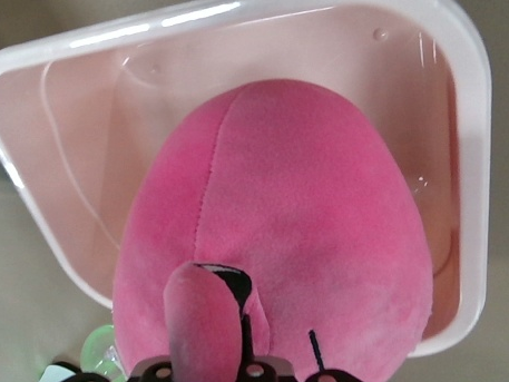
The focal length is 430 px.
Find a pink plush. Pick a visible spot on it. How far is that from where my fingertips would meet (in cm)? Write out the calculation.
Where the fingertips would meet: at (219, 336), depth ~ 16.4 cm
Pink plush: at (275, 184), depth ~ 17.4 cm
Ahead = object depth - fingertip depth = 17.4 - 16.4 = 1.0 cm
Right of the fingertips ~ 2.2 cm
Down from the fingertips ~ -5.8 cm
Total distance = sqrt(ahead**2 + right**2 + down**2) = sqrt(1.0**2 + 2.2**2 + (-5.8)**2) = 6.3 cm
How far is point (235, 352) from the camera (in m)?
0.113
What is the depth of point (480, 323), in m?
0.415
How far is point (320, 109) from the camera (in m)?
0.199
